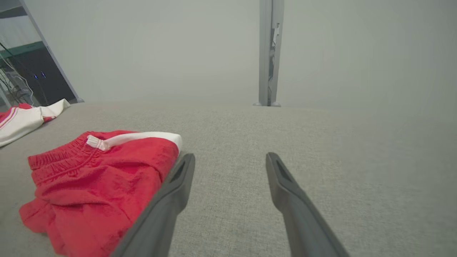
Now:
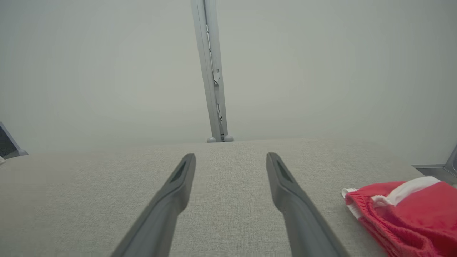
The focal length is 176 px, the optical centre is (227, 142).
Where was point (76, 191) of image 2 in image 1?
hidden
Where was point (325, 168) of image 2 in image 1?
[406, 148]
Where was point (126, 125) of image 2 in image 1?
[174, 83]
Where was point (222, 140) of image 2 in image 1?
[269, 104]
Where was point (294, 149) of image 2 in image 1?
[366, 123]
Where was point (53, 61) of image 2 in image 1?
[109, 10]
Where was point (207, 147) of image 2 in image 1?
[264, 111]
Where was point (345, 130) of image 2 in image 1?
[416, 111]
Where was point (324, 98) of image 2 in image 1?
[400, 70]
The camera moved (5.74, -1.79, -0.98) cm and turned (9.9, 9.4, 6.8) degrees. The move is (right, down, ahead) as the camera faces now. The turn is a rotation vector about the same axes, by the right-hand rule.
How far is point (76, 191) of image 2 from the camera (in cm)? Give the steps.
Same point in image 1: hidden, so can't triangulate
Depth ≈ 29.8 cm
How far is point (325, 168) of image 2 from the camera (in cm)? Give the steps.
Same point in image 1: (406, 148)
Lens distortion: too large to triangulate
Depth ≈ 30.5 cm
